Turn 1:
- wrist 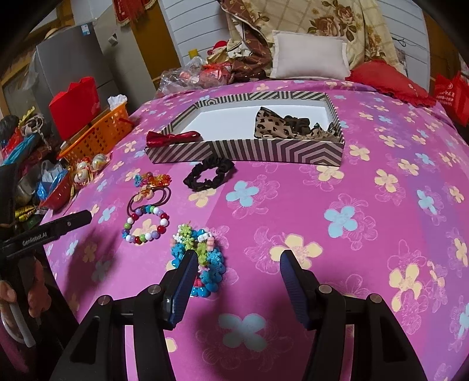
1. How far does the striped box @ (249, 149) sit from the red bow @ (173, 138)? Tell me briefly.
I'd say 159 mm.
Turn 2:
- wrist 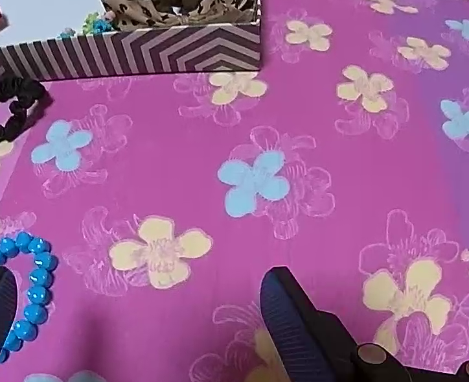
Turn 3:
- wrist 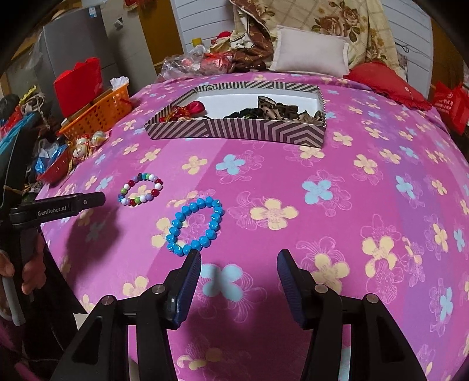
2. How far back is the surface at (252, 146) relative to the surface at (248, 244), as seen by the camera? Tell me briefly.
Roughly 90 mm farther from the camera.
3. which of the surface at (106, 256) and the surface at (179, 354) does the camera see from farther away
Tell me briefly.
the surface at (106, 256)
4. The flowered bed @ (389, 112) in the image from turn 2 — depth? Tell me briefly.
Its depth is about 231 mm.
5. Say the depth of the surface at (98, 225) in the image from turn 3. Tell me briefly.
About 208 mm from the camera.
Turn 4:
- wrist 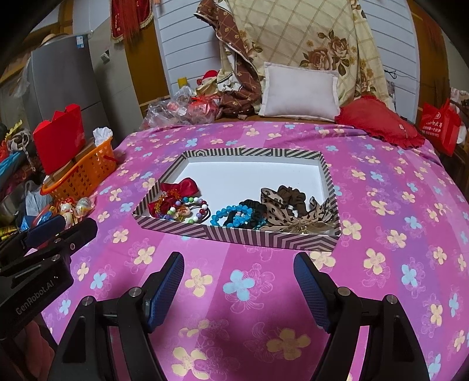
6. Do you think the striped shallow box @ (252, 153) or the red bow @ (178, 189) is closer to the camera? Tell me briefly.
I'd say the red bow.
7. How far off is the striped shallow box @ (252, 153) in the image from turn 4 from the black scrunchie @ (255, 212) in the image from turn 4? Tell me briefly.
~192 mm
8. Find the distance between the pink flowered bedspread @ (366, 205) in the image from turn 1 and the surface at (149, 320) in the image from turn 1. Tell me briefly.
They're about 212 mm apart.
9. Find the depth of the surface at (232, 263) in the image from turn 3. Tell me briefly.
Roughly 154 mm from the viewpoint.
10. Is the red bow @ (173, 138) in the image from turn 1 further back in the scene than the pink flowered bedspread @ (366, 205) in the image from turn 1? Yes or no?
Yes
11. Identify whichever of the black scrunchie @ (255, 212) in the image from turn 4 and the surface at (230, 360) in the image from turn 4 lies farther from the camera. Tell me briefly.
The black scrunchie @ (255, 212) in the image from turn 4, it's more distant.
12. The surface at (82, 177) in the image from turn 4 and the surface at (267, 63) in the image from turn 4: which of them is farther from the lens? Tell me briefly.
I think the surface at (267, 63) in the image from turn 4.
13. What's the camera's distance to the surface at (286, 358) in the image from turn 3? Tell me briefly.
Approximately 97 mm.
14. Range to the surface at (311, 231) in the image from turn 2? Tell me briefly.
Its depth is about 188 mm.
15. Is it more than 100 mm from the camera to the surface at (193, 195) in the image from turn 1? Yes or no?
Yes
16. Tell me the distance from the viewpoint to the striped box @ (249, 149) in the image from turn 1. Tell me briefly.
The striped box @ (249, 149) in the image from turn 1 sits about 233 mm away.
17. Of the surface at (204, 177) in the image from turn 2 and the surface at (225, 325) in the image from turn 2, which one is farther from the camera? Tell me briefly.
My answer is the surface at (204, 177) in the image from turn 2.
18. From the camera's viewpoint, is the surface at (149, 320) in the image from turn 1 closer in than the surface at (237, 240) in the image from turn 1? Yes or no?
Yes
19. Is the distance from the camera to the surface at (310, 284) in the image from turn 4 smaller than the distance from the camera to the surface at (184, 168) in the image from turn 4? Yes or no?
Yes
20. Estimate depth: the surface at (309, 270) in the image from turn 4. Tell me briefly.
It's about 84 mm away.
